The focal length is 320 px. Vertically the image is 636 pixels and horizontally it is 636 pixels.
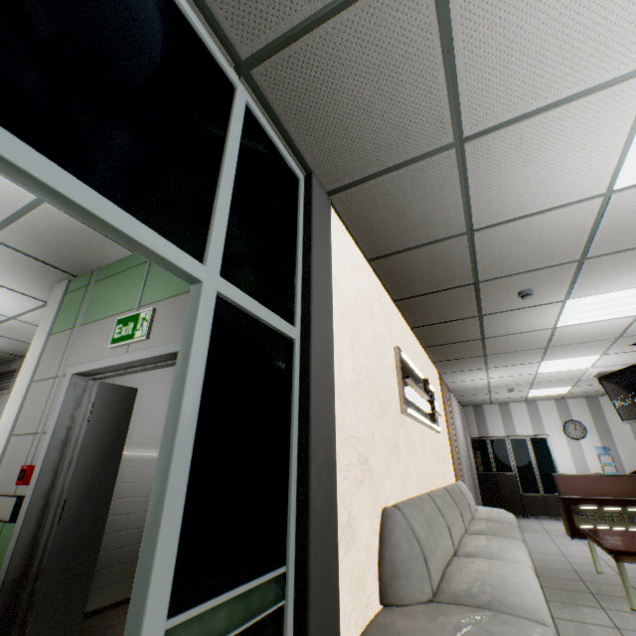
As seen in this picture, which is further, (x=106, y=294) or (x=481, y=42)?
(x=106, y=294)

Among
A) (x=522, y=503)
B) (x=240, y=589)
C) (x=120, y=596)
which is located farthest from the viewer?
(x=522, y=503)

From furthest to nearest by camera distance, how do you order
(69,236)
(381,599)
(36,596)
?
1. (69,236)
2. (36,596)
3. (381,599)

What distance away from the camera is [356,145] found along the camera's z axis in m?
2.12

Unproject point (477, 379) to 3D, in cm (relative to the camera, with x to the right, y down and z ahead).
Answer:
(391, 150, 780)

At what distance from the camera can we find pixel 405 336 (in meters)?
4.55

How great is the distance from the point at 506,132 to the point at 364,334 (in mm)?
1722

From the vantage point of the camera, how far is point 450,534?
299cm

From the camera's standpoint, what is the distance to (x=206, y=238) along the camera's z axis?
1315 mm

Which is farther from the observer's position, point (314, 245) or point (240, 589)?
point (314, 245)

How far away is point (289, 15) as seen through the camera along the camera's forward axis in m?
1.51

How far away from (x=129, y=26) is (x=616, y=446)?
13.1 meters

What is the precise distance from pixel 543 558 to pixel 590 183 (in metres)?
5.80

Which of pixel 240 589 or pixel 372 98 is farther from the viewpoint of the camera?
pixel 372 98

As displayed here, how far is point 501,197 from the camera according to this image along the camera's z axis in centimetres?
254

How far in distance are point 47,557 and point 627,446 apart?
42.2 feet

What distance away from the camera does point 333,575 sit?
1.49 m

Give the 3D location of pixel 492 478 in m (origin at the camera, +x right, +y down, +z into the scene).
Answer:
(5.34, 4.91, 9.73)

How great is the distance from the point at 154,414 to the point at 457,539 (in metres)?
3.90

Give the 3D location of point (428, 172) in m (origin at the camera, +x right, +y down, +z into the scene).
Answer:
(0.81, -1.06, 2.32)

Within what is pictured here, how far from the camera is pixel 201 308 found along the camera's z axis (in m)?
1.18

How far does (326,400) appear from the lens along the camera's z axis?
1787 millimetres

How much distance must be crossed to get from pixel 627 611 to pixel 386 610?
11.3ft
